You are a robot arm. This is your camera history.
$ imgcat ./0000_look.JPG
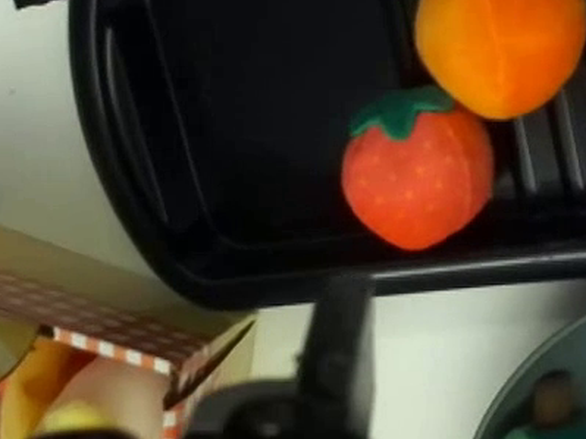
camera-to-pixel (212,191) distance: 0.445m.
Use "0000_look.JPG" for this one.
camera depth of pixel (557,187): 0.370m.
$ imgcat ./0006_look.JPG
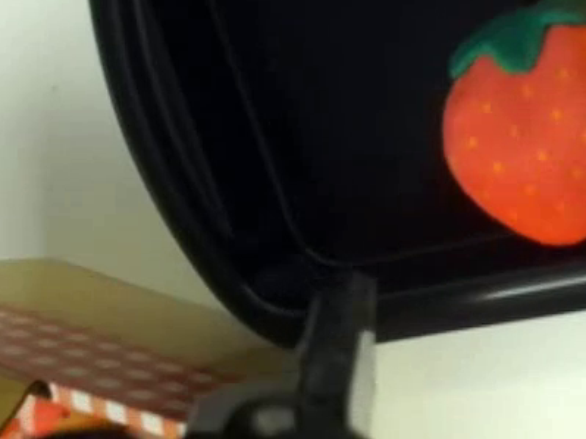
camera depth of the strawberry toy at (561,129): 0.211m.
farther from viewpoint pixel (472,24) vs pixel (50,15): Pixel (50,15).
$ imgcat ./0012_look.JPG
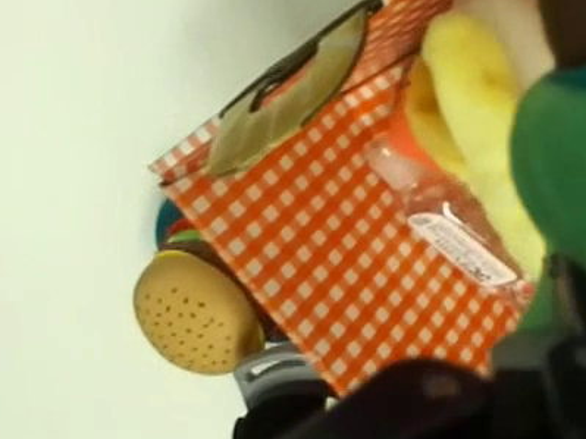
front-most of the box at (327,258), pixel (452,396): Pixel (452,396).
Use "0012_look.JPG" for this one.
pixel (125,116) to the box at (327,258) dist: 0.159m.
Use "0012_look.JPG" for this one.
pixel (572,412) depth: 0.112m.
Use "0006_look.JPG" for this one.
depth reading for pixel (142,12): 0.306m.
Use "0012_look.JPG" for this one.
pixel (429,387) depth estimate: 0.119m.
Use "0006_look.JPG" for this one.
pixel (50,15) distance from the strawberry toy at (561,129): 0.207m.
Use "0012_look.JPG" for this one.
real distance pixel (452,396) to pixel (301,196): 0.319m.
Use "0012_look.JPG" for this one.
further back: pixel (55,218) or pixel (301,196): Pixel (55,218).
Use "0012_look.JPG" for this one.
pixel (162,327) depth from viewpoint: 0.508m.
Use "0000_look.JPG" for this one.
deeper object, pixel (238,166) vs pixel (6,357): Pixel (238,166).
